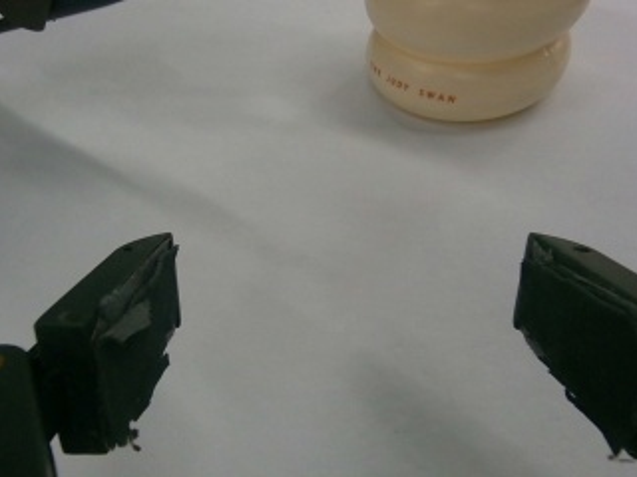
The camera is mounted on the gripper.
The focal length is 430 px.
Query: Tell me if the spot at pixel (24, 259) is nearer to the camera than 100 mm.
Result: No.
Query: is the spot at pixel (164, 169) further away than 370 mm from cam
Result: No.
Query: How far away from the viewer does the spot at pixel (231, 114) sit?
Result: 256 mm.
